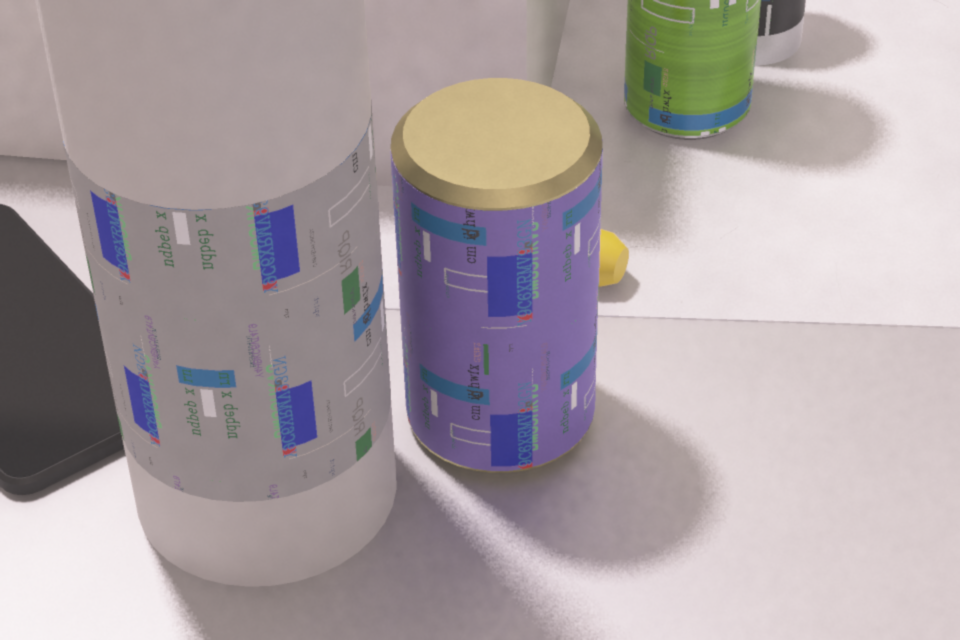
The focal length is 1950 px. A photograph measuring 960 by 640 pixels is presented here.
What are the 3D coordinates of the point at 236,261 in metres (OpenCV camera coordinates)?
(-0.067, -0.016, 0.537)

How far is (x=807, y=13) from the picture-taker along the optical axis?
86.9 cm

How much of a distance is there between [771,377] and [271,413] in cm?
20.4

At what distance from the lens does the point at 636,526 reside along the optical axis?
0.643 metres

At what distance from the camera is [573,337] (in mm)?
630

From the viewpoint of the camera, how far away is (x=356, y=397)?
59.6 cm

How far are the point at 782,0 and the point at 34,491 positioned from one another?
0.375 m

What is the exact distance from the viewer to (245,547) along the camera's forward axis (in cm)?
61.4

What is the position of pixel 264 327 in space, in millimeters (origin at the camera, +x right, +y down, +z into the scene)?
(-61, 2, 554)

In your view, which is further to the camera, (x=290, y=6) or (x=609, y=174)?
(x=609, y=174)

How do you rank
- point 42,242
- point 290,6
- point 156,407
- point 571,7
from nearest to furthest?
point 290,6 < point 156,407 < point 42,242 < point 571,7

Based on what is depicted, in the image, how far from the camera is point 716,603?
618 millimetres

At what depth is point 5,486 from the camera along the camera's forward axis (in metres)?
0.656

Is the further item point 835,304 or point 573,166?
point 835,304

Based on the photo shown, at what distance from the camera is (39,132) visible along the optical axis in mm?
790

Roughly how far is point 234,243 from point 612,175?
281 millimetres

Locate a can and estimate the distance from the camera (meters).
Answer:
[498,271], 0.598 meters

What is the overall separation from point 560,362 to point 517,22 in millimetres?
152
